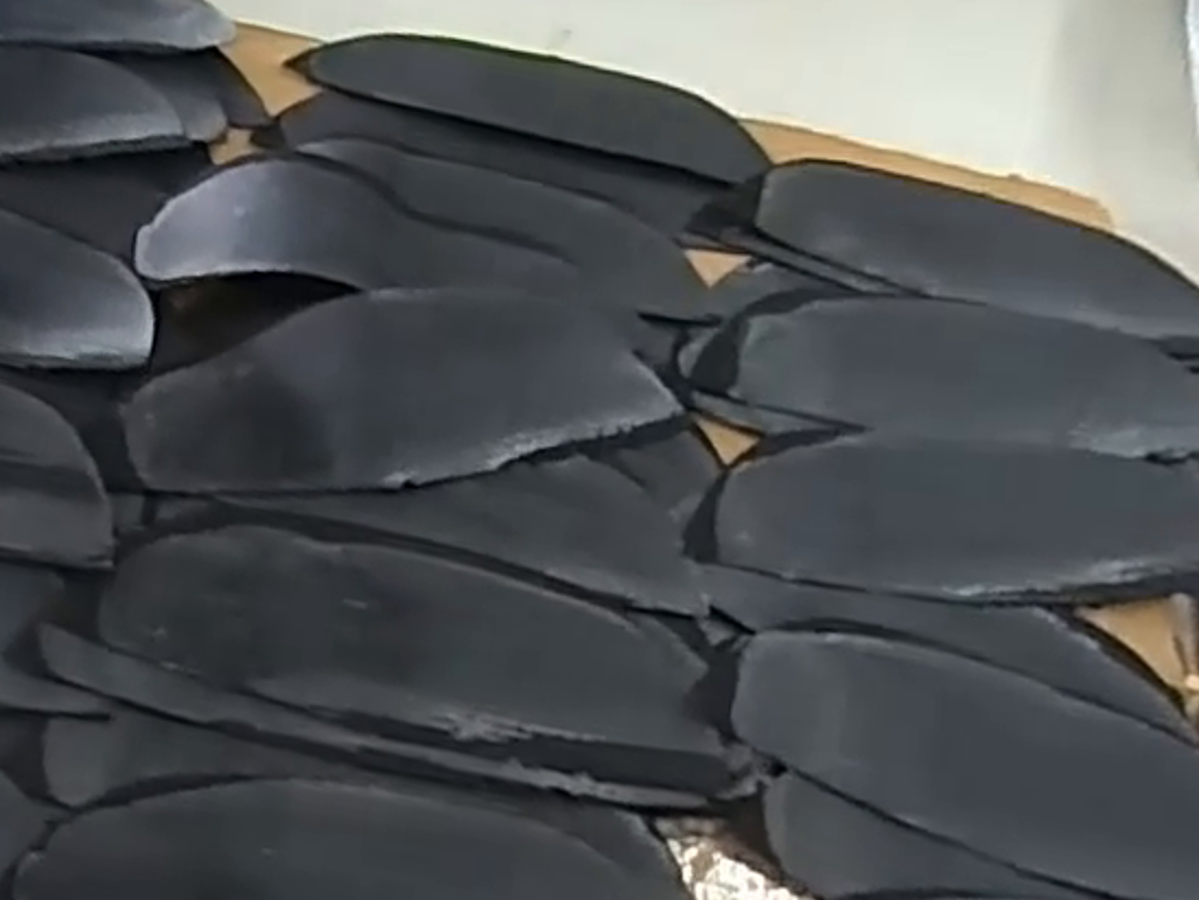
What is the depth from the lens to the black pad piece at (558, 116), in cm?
42.6
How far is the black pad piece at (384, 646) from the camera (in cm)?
31.3
